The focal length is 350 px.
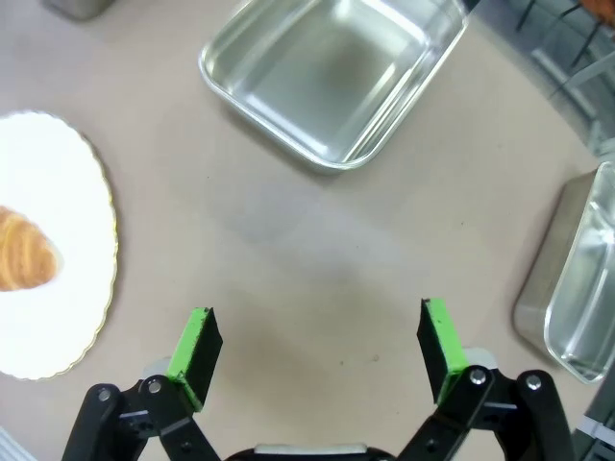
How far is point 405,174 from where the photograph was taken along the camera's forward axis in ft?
0.83

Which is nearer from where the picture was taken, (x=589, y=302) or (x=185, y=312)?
(x=185, y=312)

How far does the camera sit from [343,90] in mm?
251

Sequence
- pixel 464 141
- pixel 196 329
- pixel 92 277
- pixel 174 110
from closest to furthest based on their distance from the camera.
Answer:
pixel 196 329, pixel 92 277, pixel 174 110, pixel 464 141

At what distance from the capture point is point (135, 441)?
88mm

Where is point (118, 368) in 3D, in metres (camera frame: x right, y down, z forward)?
(-0.146, 0.101, 0.226)

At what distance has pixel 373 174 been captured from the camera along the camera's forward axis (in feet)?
0.82

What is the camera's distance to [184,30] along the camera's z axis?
0.24 m

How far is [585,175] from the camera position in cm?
23.9

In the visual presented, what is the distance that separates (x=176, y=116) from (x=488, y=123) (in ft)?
0.84

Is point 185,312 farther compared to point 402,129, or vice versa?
point 402,129

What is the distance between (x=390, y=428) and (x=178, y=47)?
353 millimetres

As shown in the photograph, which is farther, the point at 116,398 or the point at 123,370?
the point at 123,370

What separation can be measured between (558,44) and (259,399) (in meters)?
2.11

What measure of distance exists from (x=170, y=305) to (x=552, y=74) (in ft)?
6.12

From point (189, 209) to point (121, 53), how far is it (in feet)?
0.50

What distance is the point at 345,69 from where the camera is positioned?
0.25 meters

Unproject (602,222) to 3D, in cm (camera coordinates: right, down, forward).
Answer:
(31.6, -1.6, 27.5)

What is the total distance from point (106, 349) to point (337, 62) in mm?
288

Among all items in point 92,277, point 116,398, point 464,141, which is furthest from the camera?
point 464,141

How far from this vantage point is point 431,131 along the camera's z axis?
257 millimetres

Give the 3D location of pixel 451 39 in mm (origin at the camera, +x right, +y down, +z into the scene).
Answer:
(104, -143, 208)

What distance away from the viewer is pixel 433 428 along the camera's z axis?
73 mm
